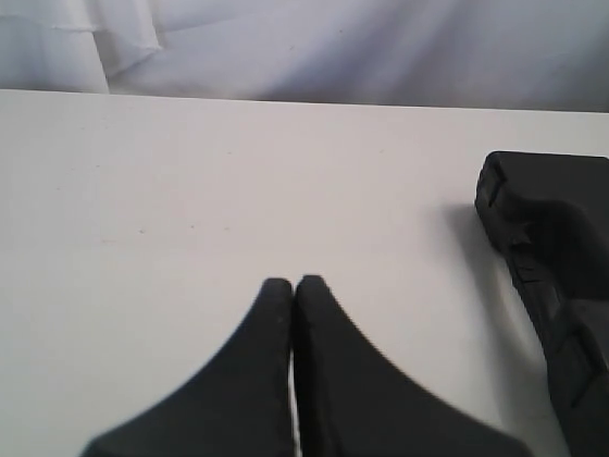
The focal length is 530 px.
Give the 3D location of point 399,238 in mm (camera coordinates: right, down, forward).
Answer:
(79, 8, 451)

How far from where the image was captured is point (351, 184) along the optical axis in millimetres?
521

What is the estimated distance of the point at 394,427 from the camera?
0.205 feet

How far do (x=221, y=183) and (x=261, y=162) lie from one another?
57 mm

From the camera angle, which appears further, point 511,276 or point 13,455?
point 511,276

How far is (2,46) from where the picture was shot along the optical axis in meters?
0.75

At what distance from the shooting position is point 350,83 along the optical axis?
826mm

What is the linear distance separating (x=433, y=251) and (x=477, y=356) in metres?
0.11

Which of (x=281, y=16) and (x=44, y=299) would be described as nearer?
(x=44, y=299)

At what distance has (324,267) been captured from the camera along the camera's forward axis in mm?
419

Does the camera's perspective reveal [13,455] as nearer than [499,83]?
Yes

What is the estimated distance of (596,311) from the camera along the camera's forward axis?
11.89 inches

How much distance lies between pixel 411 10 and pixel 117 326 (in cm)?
62.5

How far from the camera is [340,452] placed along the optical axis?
0.06 m

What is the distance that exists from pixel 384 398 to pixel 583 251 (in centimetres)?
34.2

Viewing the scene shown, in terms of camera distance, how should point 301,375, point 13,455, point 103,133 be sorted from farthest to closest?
point 103,133 > point 13,455 > point 301,375

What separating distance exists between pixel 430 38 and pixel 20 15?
587 millimetres

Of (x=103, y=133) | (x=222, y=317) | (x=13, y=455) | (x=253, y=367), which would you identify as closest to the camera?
(x=253, y=367)

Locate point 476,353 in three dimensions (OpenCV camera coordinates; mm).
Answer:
(110, 79, 354)

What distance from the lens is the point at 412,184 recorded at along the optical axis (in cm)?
52.4

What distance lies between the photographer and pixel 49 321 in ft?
1.20

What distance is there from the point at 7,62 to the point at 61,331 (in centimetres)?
58.3

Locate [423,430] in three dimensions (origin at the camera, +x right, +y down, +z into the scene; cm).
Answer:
(1.3, 2.2, 6.2)
